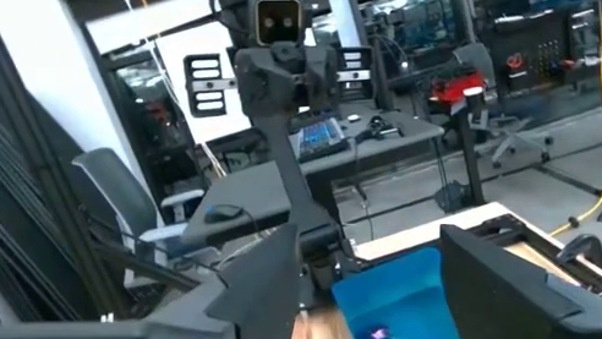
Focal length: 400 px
### I want to know how far the spot at pixel column 505, row 285 is from the camera. Roughly is fine.
approximately 68 millimetres

### From this vantage point, how far off is the spot at pixel column 190, row 294? Roughly is fine.
approximately 69 millimetres

### Give an estimate of the distance between the spot at pixel column 38, row 169 and the spot at pixel column 483, row 88. Roughly is fine.
approximately 2307 millimetres

### Estimate the camera's range to the spot at pixel column 317, row 56. Roughly is fine.
approximately 381 millimetres

### Of the spot at pixel column 173, row 185 and the spot at pixel column 483, row 88, which lies nearer to the camera?
the spot at pixel column 483, row 88

